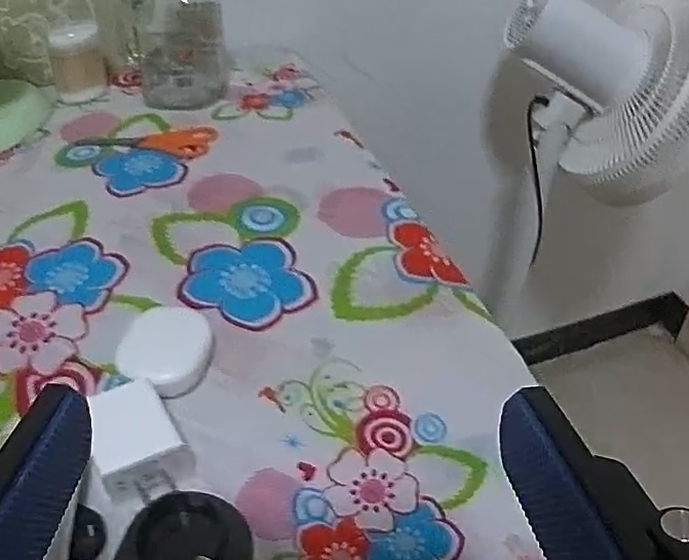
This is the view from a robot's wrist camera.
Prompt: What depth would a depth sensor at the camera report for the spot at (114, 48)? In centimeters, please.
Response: 63.3

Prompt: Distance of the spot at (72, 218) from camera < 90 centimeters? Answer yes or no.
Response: Yes.

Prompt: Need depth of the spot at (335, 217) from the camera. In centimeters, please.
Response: 42.3

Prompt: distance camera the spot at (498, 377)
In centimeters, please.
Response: 31.4

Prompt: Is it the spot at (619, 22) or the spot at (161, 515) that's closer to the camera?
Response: spot at (161, 515)

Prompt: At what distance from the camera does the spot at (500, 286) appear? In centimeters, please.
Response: 107.2

